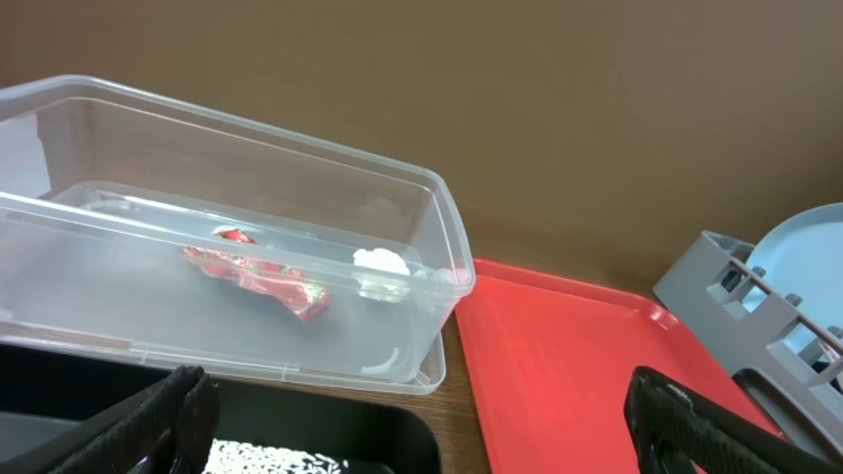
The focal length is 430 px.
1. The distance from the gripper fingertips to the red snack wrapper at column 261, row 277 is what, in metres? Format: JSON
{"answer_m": 0.164}
